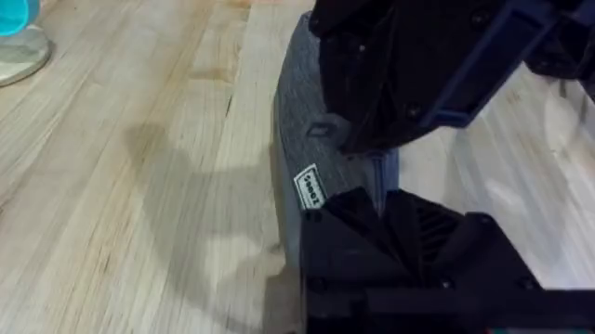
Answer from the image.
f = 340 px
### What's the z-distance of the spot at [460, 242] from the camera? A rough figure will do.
about 0.14 m

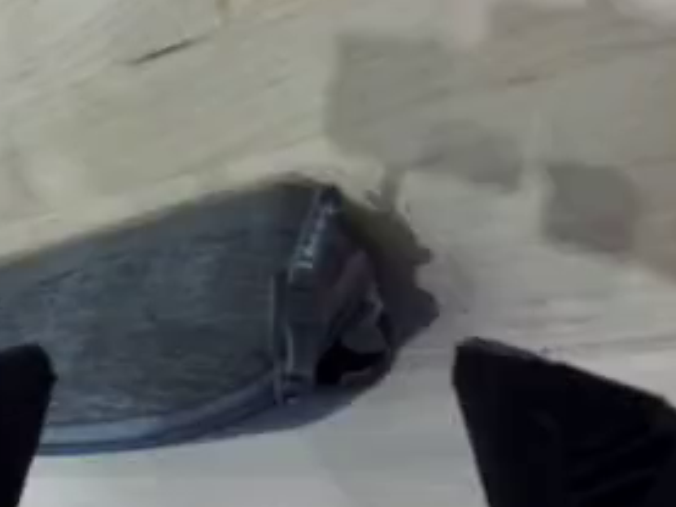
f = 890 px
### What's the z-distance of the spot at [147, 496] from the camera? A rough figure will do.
about 0.43 m

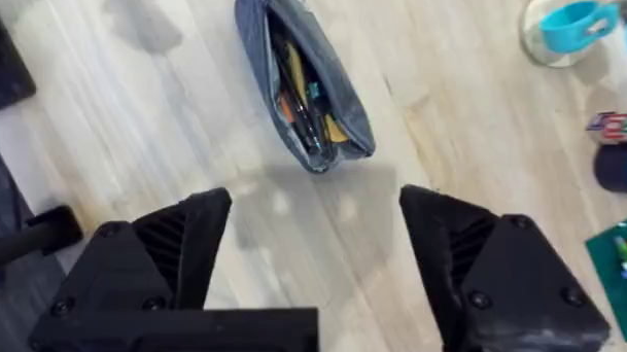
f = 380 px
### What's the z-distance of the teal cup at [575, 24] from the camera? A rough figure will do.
about 0.39 m

